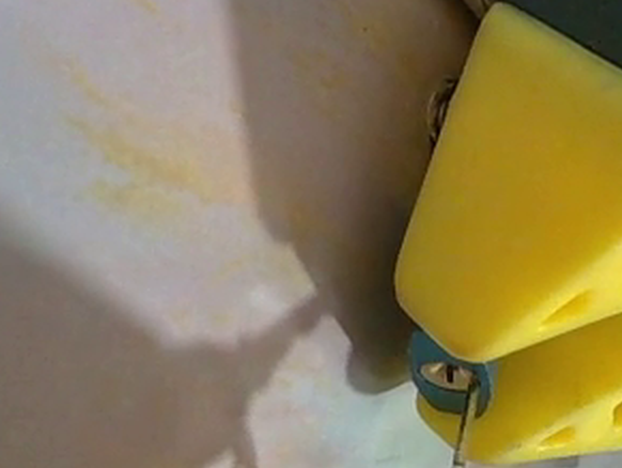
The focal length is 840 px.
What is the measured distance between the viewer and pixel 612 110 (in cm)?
8.7

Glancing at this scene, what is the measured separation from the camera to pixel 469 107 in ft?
0.33

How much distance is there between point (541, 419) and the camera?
10.8 centimetres

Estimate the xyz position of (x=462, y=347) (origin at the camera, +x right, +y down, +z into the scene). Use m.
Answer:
(0.018, 0.013, 0.098)

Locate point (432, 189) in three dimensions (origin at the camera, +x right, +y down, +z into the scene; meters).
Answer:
(0.015, -0.006, 0.103)

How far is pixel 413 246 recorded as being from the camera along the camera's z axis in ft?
0.34

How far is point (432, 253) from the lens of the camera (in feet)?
0.33

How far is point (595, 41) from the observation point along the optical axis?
3.64 inches

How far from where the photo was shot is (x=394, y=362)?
0.13m

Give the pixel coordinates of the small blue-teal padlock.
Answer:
[449, 366]

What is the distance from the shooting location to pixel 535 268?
0.09 metres
